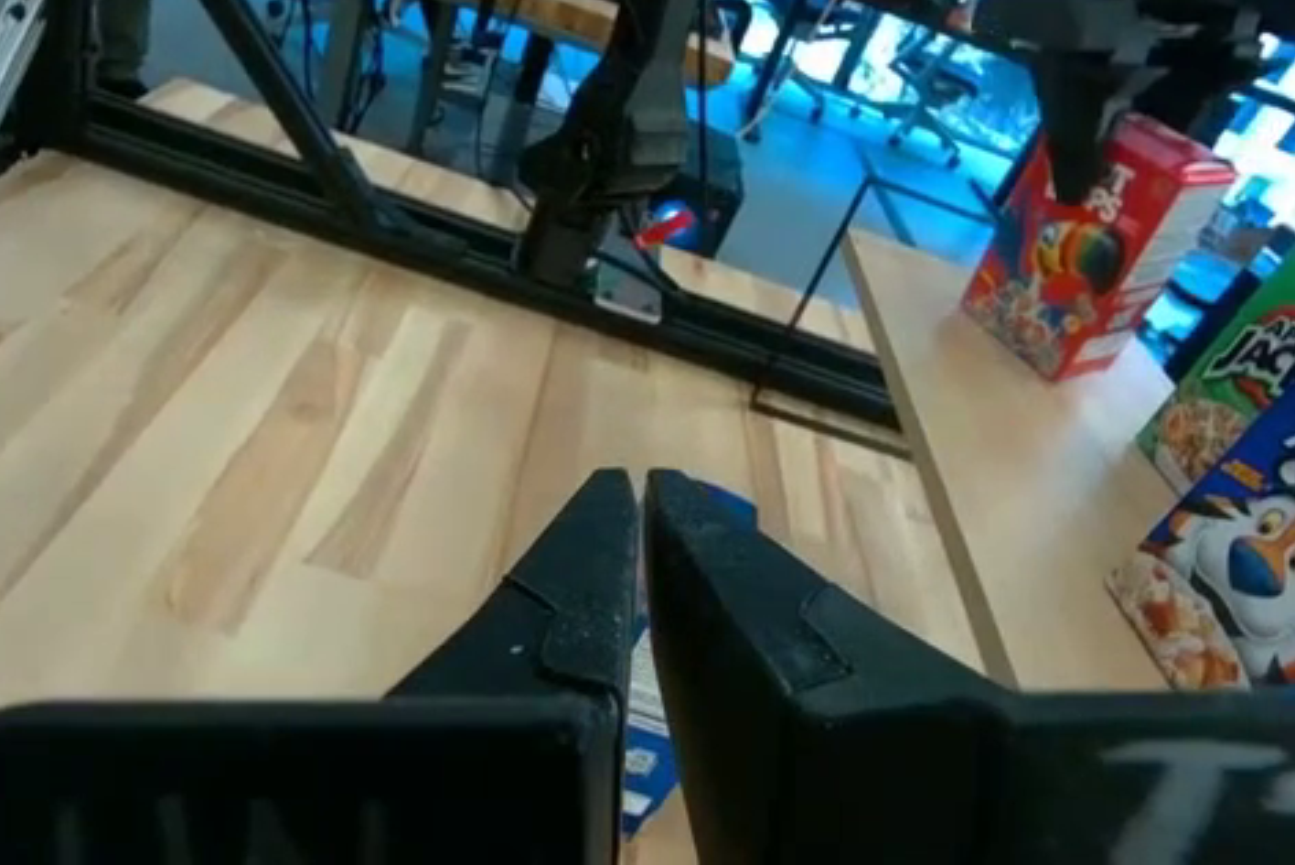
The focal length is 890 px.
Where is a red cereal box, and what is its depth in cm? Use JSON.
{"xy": [1079, 262], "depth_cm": 43.7}
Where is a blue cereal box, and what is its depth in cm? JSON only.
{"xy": [1285, 580], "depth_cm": 25.8}
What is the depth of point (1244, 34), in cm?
38.3
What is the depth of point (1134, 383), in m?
0.495
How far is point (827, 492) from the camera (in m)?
0.574
